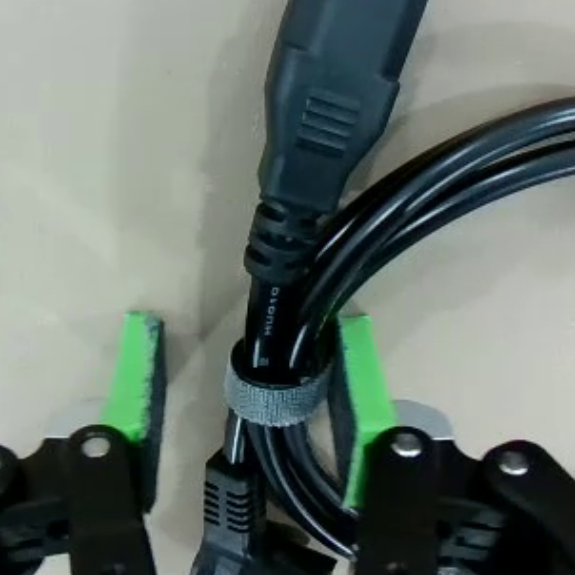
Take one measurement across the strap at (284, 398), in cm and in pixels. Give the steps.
Real size ≈ 2.1 cm
Edges: (225, 392), (320, 402)
Size in pixels = √((320 − 225)² + (402 − 392)²) = 96 px
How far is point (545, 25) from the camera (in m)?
0.123
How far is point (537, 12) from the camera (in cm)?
12.2
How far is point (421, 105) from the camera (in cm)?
13.1
